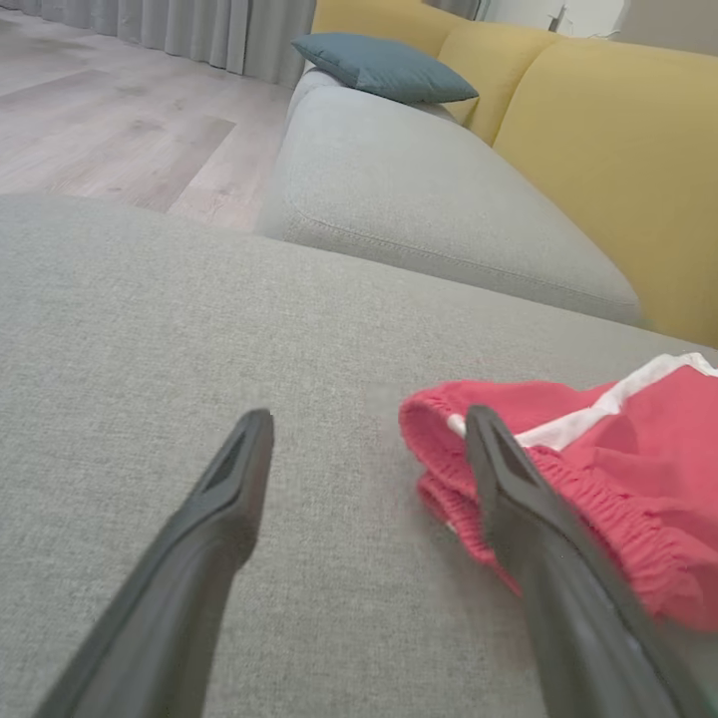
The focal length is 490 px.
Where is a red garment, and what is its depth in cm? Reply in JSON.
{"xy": [696, 520], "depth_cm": 17.3}
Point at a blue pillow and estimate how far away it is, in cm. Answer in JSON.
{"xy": [377, 66], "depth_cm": 148.3}
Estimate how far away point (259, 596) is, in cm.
17.1
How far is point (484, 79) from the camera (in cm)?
168.4
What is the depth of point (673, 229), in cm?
73.8
